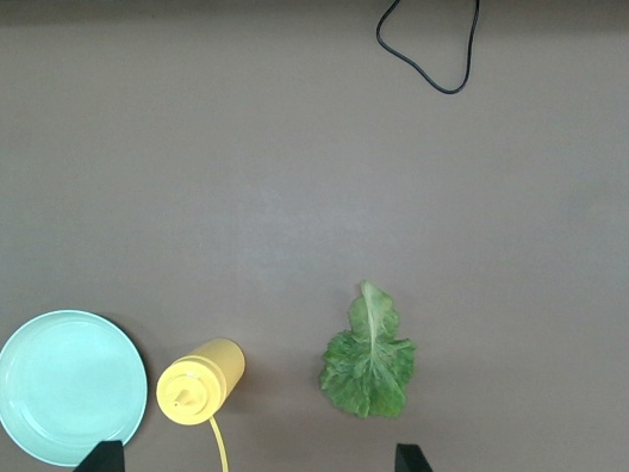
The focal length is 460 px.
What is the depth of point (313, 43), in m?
0.589
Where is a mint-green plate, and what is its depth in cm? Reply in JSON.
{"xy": [70, 376], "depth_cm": 59.5}
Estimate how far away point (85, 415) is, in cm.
59.6
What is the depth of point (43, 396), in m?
0.596
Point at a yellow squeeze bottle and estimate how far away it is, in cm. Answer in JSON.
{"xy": [194, 386], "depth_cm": 42.6}
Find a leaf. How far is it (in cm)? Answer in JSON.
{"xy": [367, 372], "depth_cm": 57.6}
